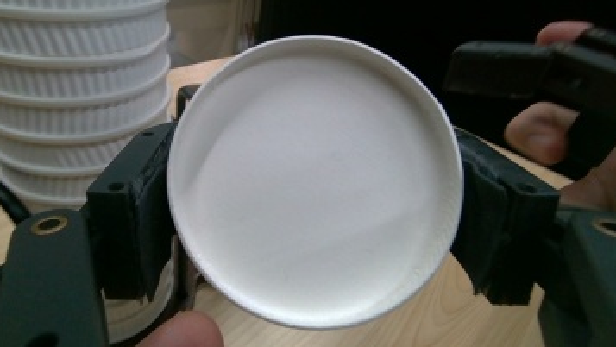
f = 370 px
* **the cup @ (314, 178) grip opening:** 6.5 centimeters
